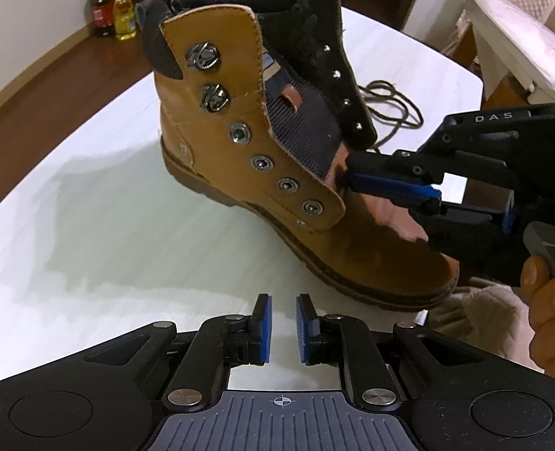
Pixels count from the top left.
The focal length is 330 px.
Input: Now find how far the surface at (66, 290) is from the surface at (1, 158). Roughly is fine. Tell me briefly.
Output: Straight line: 127 cm.
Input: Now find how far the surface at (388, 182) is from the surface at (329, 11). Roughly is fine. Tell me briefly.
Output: Straight line: 11 cm.
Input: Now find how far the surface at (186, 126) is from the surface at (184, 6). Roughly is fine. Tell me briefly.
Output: Straight line: 9 cm.
